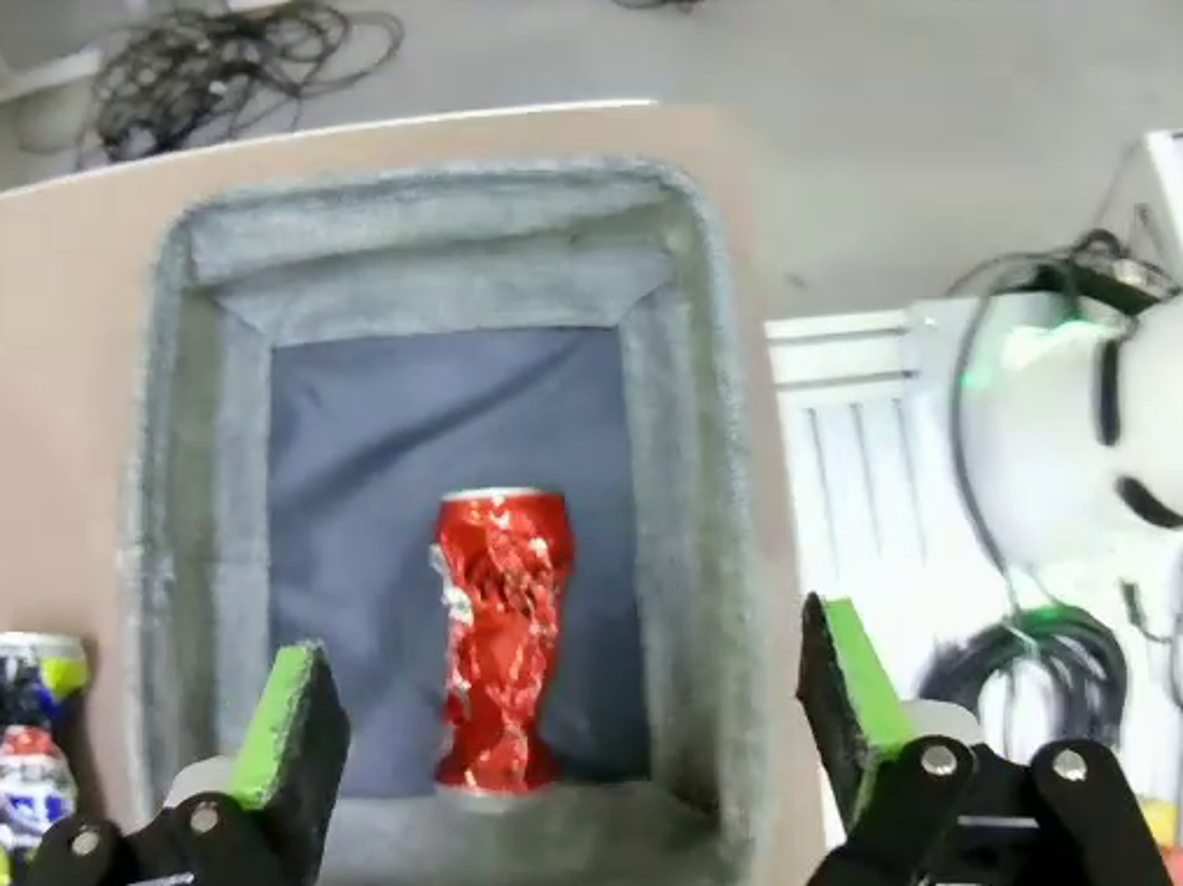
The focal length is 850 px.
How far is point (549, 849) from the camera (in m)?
0.321
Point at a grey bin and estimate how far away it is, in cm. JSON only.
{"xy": [598, 245], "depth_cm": 35.6}
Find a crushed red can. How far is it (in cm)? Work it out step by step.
Location: (505, 542)
Edge pixels: (502, 488), (502, 793)
Apparent span = 793 − 488 = 305 px
Actual span ≈ 11.4 cm
Depth = focal length × actual span / apparent span = 850 × 11.4 / 305 = 31.8 cm
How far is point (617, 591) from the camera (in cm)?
35.2
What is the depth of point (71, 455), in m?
0.374
